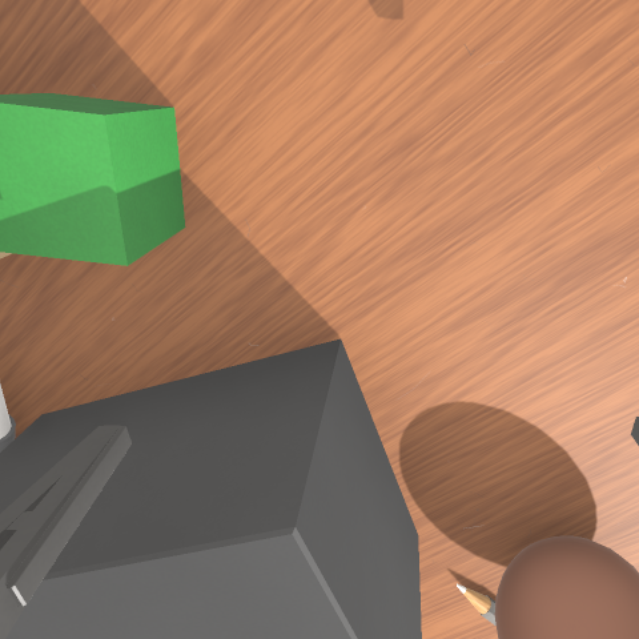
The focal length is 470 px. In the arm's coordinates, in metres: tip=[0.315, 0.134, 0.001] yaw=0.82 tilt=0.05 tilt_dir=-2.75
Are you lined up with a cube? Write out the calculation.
Cube: pixel (72, 175)
Where the gripper would land: (390, 301)
Error right in the image ≈ -0.064 m
Error up in the image ≈ 0.044 m
Image right, in the arm's axes = (cos(yaw), sin(yaw)) = (cos(0.82), sin(0.82)) = (0.682, 0.731)
Image up, in the arm's axes = (-sin(yaw), cos(yaw)) = (-0.731, 0.682)
Move = error right × image right + error up × image up = -0.064 × (0.682, 0.731) + 0.044 × (-0.731, 0.682) = (-0.076, -0.017) m
Goal = tip + move = (0.315, 0.134) + (-0.076, -0.017) = (0.239, 0.117) m
Length of the move = √((-0.076)² + (-0.017)²) = 0.078 m
Lined up (within 0.02 m)? 0.078 ≥ 0.02, so no
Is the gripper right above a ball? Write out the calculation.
Ball: pixel (575, 594)
Where the gripper would land: (390, 301)
Error right in the image ≈ 0.059 m
Error up in the image ≈ -0.085 m
Image right, in the arm's axes = (cos(yaw), sin(yaw)) = (cos(0.82), sin(0.82)) = (0.682, 0.731)
Image up, in the arm's axes = (-sin(yaw), cos(yaw)) = (-0.731, 0.682)
Move = error right × image right + error up × image up = 0.059 × (0.682, 0.731) + (-0.085) × (-0.731, 0.682) = (0.102, -0.015) m
Goal = tip + move = (0.315, 0.134) + (0.102, -0.015) = (0.417, 0.119) m
Length of the move = √(0.102² + (-0.015)²) = 0.103 m
Lined up (within 0.02 m)? 0.103 ≥ 0.02, so no
